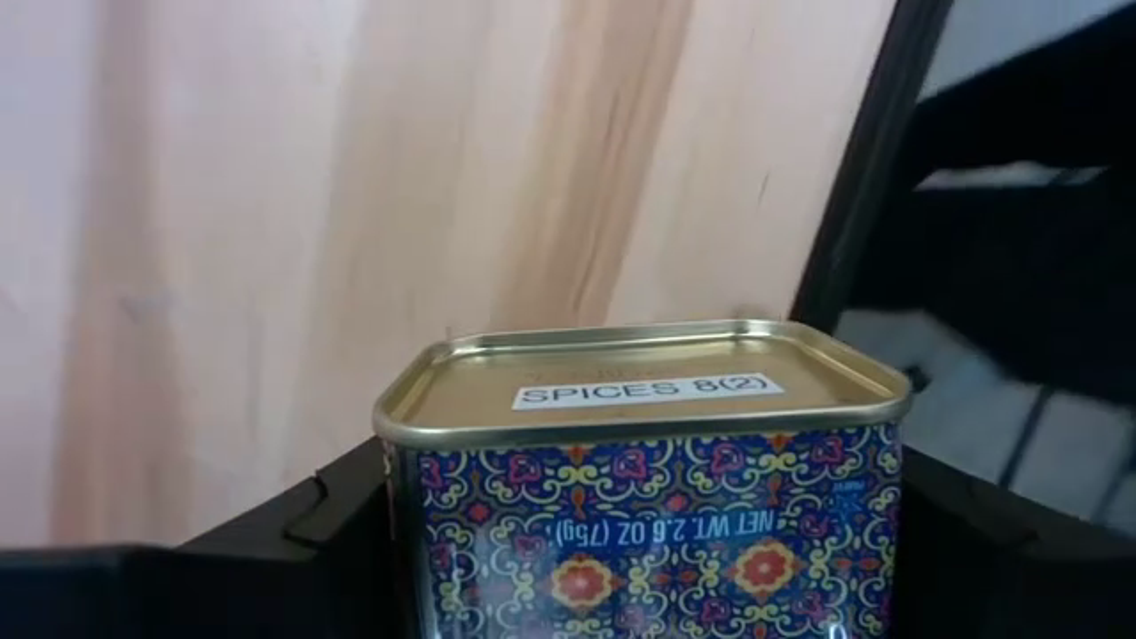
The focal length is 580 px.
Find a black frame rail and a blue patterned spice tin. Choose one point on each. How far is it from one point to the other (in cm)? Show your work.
Black frame rail: at (870, 178), depth ≈ 18.1 cm
Blue patterned spice tin: at (648, 489), depth ≈ 6.8 cm
Offset across the image ≈ 10.8 cm
Depth offset = 18.1 - 6.8 = 11.3 cm
Total distance = √(offset across the image² + depth offset²) = √(10.8² + 11.3²) = 15.6 cm
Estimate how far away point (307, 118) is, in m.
0.127
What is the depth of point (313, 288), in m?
0.137
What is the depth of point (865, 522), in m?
0.070
